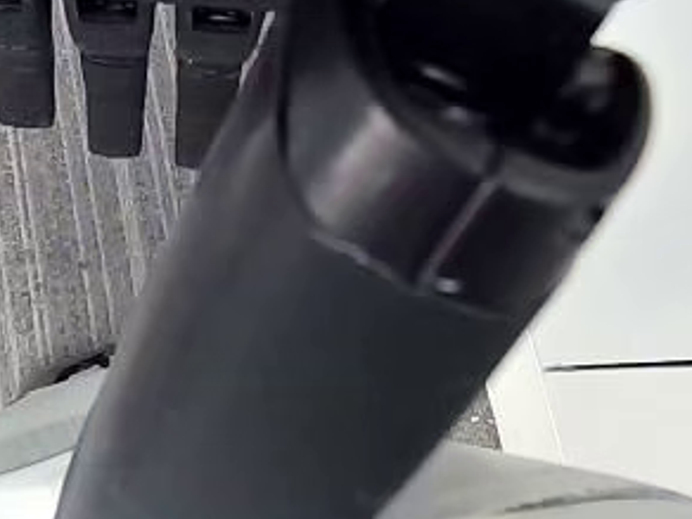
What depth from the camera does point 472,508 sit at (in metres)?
0.104

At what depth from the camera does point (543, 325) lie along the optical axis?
0.581 metres

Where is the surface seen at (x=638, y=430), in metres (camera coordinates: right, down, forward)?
(0.174, 0.101, 0.491)

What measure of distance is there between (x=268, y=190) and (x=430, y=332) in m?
0.016

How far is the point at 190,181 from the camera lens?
592mm

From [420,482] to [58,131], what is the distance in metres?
0.537

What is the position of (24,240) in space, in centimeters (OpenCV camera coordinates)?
(-26.0, -1.4, 55.5)

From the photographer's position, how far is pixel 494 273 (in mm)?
53

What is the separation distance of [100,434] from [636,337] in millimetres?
439

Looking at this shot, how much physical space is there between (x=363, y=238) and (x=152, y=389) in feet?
0.094

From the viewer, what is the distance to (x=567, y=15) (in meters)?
0.051

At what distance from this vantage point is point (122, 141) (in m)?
0.169

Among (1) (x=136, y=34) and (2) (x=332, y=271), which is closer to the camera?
(2) (x=332, y=271)

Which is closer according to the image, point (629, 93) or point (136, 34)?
point (629, 93)

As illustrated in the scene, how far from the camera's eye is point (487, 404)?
691 millimetres

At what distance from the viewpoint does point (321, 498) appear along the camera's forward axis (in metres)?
0.069

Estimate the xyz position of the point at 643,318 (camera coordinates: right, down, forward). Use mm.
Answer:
(167, 32, 456)

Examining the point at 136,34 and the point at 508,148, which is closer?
the point at 508,148

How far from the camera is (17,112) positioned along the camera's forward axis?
141mm

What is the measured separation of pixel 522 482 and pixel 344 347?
6.3cm
